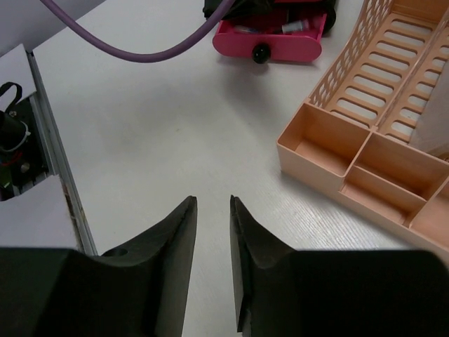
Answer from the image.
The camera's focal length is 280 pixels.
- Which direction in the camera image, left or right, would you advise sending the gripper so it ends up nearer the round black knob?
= right
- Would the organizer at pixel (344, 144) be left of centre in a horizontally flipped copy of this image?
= yes
